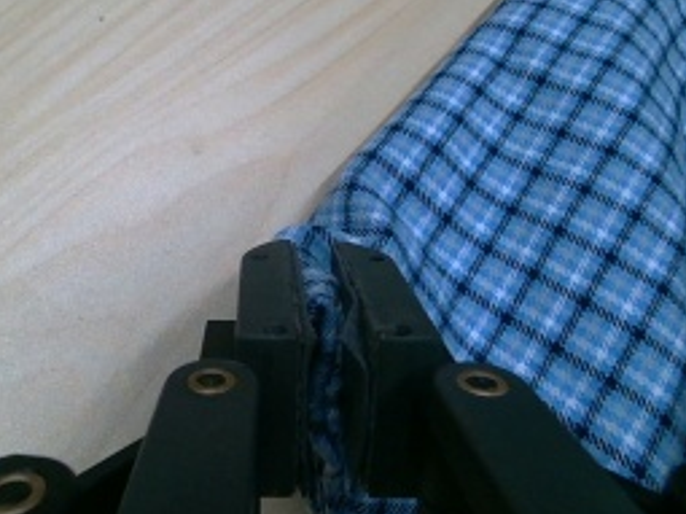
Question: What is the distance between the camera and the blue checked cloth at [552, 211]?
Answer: 0.11m

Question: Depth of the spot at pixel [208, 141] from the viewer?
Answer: 0.14m

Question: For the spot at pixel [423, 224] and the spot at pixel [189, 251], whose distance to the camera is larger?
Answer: the spot at pixel [189, 251]

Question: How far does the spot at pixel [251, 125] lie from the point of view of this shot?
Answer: 0.15m

